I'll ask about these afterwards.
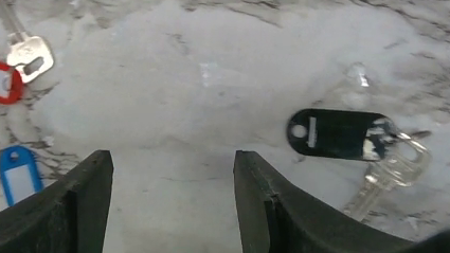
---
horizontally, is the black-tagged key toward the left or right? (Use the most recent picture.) right
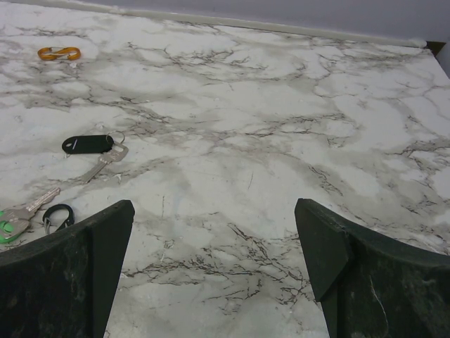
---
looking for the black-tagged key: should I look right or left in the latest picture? left
